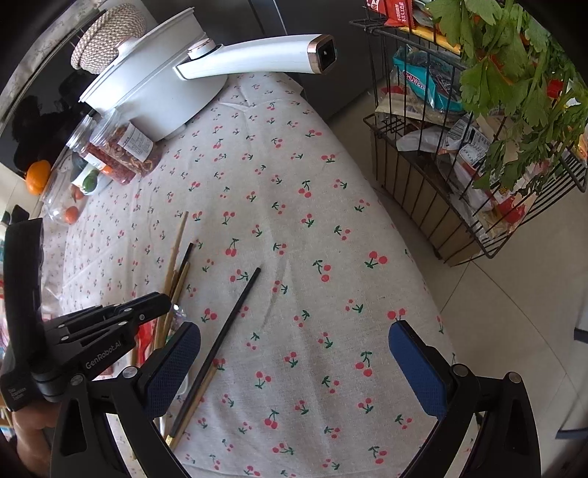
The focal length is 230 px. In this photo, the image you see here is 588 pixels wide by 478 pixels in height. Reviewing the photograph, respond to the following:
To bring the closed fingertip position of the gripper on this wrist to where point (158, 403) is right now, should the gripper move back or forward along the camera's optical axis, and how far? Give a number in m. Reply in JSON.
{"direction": "back", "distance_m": 0.070}

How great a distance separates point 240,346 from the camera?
0.17m

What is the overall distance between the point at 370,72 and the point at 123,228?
804 mm

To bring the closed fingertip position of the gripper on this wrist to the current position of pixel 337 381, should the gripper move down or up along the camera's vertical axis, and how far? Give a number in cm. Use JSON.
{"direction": "down", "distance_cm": 5.2}

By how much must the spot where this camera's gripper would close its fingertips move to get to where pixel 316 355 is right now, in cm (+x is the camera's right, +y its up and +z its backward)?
(1.4, -3.4, -2.6)

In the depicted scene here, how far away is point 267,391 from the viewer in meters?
0.16

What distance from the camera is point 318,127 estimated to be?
0.22m

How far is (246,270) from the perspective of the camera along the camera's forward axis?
7.59 inches

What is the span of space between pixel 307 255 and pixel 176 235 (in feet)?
0.50

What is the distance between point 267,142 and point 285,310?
7.17 inches

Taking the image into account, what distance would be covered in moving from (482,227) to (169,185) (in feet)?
1.38

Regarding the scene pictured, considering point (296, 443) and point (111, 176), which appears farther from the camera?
point (111, 176)

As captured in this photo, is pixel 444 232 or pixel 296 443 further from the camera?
pixel 444 232

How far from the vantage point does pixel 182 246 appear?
0.729 feet

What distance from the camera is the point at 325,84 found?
46.1 centimetres

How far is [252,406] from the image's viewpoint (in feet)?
0.51

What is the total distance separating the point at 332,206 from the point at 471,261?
1.479ft

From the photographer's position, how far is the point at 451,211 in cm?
26.6

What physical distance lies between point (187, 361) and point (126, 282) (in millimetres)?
224

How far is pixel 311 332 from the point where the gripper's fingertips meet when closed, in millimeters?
38

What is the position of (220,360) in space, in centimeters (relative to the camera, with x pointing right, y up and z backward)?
(-6.5, -8.8, -17.5)

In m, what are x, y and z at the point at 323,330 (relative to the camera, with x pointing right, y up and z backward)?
(0.020, -0.052, -0.160)

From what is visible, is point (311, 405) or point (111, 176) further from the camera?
point (111, 176)

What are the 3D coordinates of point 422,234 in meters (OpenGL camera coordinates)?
(0.285, 0.055, -0.454)

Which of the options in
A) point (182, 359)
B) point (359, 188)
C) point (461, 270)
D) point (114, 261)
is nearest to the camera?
point (182, 359)

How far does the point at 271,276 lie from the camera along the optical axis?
18.4 cm

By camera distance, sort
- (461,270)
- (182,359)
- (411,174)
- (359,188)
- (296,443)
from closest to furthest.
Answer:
1. (182,359)
2. (296,443)
3. (359,188)
4. (411,174)
5. (461,270)
